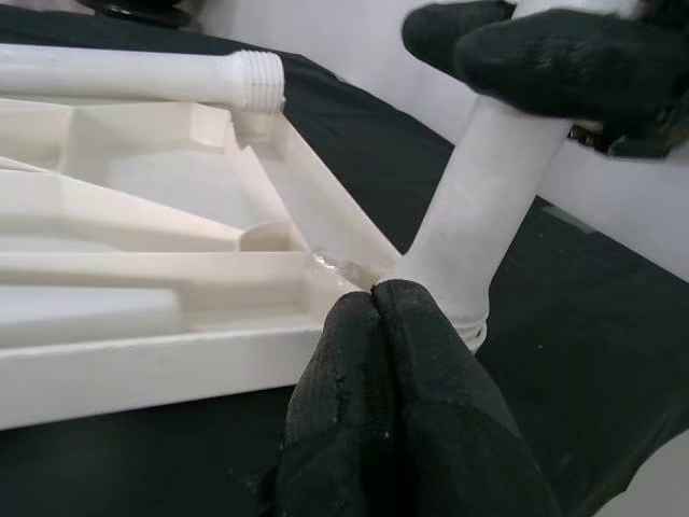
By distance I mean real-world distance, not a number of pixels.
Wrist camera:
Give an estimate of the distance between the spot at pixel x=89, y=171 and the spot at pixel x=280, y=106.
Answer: 16.7 cm.
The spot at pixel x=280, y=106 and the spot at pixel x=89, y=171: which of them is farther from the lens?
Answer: The spot at pixel x=280, y=106.
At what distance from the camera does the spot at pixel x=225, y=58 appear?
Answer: 36.6 cm.
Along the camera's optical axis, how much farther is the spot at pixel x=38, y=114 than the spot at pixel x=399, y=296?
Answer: 18.4 cm.
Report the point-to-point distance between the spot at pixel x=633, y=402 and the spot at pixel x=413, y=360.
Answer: 26.1 cm.
